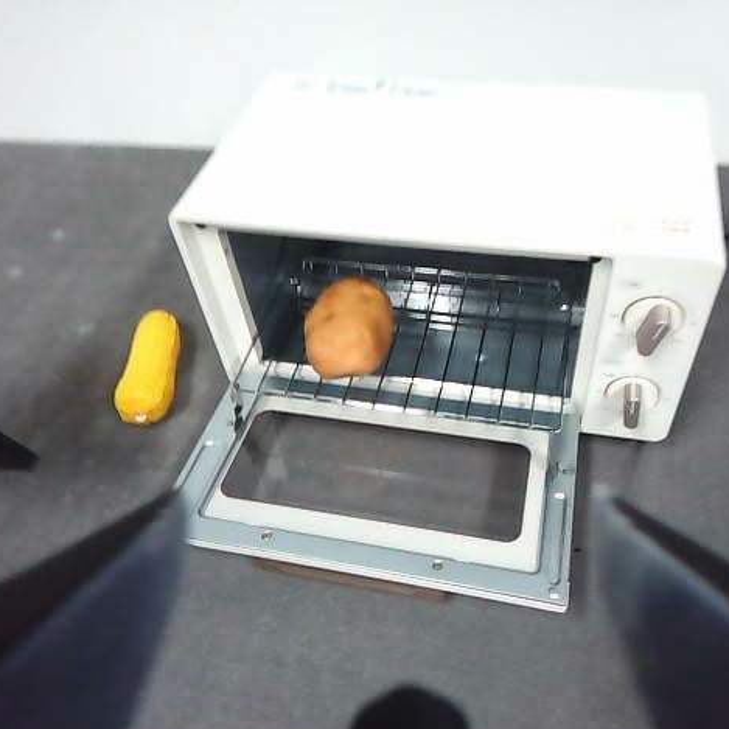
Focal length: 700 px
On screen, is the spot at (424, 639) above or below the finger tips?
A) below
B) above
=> A) below
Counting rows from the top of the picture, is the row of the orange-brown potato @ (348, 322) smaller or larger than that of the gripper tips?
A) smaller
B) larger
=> A) smaller
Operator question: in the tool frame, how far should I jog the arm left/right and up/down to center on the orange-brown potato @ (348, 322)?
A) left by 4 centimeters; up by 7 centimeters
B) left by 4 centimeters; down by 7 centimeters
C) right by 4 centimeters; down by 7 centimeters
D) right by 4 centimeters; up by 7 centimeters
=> B) left by 4 centimeters; down by 7 centimeters
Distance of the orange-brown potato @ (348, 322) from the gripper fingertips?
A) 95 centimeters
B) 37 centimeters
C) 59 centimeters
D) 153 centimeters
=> B) 37 centimeters
